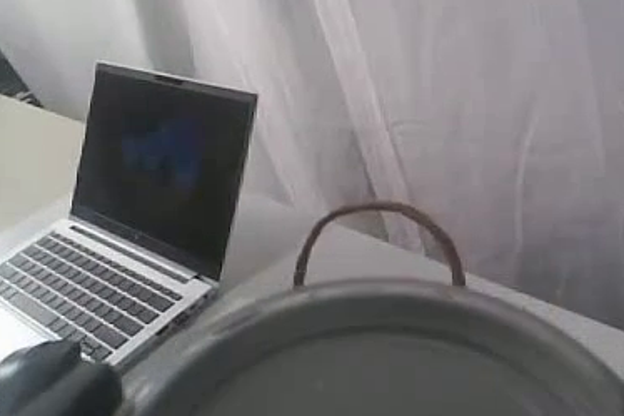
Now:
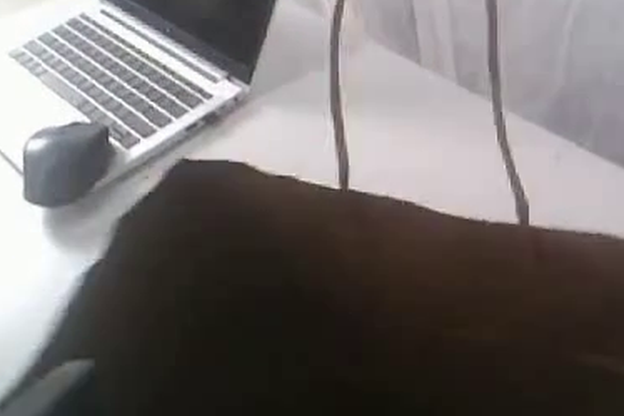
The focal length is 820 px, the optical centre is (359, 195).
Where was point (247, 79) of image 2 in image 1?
[216, 276]
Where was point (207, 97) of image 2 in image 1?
[178, 299]
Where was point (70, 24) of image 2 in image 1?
[41, 243]
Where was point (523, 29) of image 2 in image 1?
[477, 195]
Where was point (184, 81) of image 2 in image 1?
[154, 285]
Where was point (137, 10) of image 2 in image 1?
[106, 223]
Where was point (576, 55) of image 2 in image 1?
[532, 215]
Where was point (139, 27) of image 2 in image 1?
[108, 238]
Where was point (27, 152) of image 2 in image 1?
out of view
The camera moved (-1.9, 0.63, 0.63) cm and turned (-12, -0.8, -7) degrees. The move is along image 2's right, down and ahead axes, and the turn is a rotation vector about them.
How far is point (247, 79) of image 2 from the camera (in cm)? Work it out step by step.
In image 1: (216, 276)
Lens distortion: small
Without the rotation = (216, 276) rotated by (12, 0.8, 7) degrees = (229, 87)
Parallax in x = 229 - 247 = -18 px
Pixels from centre = 229 - 359 = -130 px
Depth = (focal length * move right - pixels from centre * move ahead) / parallax = (820 * (-1.9) - (-130) * 0.63) / (-18) = (-1558 - (-81.9)) / (-18) = -1476.1 / (-18) = 82.0 cm
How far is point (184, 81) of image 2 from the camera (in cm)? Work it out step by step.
In image 1: (154, 285)
Lens distortion: small
Without the rotation = (154, 285) rotated by (12, 0.8, 7) degrees = (167, 88)
Parallax in x = 167 - 184 = -17 px
Pixels from centre = 167 - 359 = -192 px
Depth = (focal length * move right - pixels from centre * move ahead) / parallax = (820 * (-1.9) - (-192) * 0.63) / (-17) = (-1558 - (-120.96)) / (-17) = -1437.04 / (-17) = 84.5 cm
